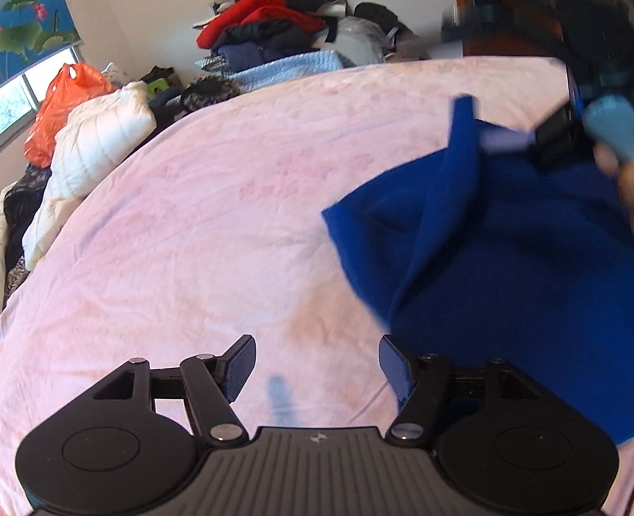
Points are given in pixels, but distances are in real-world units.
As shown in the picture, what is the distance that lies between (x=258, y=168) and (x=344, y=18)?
5.661 ft

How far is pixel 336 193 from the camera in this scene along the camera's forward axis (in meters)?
0.270

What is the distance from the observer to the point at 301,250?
23.5 cm

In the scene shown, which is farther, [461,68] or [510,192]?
[461,68]

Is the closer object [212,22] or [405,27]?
[212,22]

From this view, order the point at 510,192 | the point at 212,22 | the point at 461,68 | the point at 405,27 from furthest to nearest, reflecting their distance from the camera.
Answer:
the point at 405,27 → the point at 212,22 → the point at 461,68 → the point at 510,192

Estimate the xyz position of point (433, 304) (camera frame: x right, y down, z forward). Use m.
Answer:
(0.064, 0.025, 0.160)

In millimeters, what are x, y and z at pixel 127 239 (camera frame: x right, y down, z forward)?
(-225, -23, 317)

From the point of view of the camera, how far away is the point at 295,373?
0.170 meters

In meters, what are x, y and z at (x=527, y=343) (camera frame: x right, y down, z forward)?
(0.109, 0.043, 0.128)

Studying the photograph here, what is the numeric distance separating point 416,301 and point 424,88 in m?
0.396

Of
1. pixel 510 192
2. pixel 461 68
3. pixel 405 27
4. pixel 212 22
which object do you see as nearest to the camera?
pixel 510 192

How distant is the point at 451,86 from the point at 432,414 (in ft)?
1.627

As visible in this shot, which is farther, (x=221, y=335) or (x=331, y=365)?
(x=221, y=335)

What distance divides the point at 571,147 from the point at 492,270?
3.80 inches

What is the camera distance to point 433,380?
80mm

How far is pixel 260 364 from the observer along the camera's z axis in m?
0.178

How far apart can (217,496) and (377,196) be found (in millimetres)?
224

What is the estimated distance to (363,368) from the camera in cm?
16.3

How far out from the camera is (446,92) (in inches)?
15.22

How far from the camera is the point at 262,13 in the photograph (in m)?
1.189

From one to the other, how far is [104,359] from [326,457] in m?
0.243

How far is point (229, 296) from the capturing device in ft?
0.724
